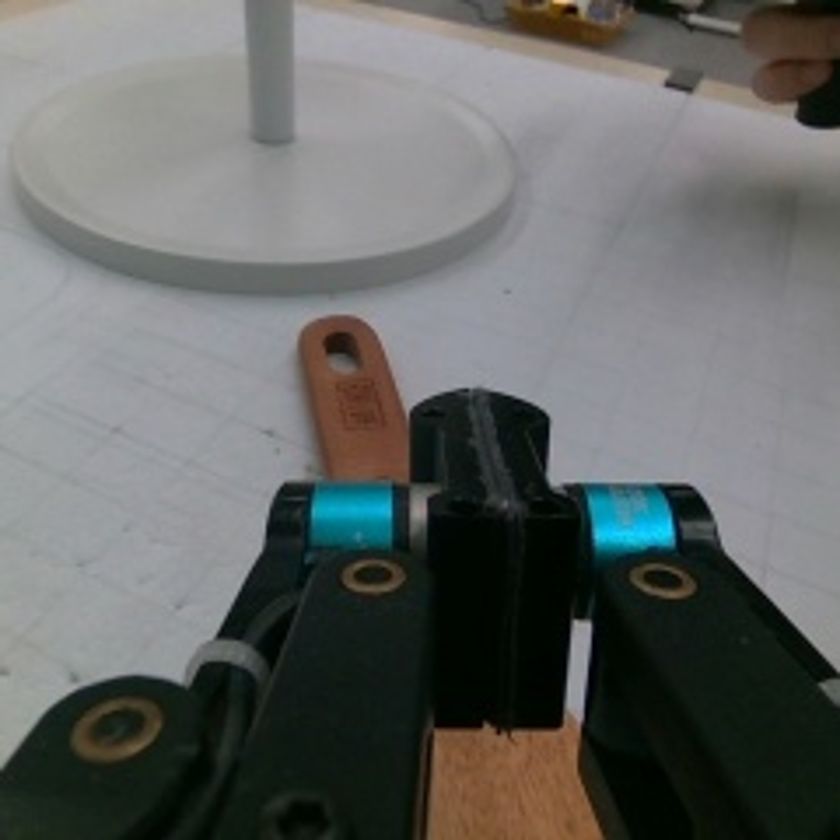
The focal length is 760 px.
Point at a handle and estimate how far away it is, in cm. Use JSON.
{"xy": [358, 418], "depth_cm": 20.3}
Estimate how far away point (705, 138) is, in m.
0.40
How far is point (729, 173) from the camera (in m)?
0.37
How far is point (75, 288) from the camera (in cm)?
25.1
